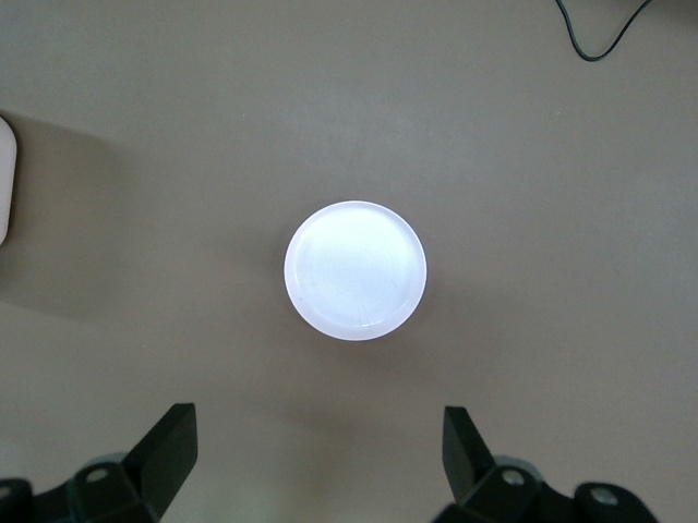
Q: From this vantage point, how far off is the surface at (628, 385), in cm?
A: 57.6 cm
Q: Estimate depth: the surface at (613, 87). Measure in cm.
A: 51.7 cm
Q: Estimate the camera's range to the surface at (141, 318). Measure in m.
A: 0.591 m
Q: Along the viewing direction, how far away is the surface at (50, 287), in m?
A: 0.589 m
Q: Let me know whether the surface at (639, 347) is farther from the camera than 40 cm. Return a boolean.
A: true
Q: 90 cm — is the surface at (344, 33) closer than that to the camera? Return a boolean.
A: true
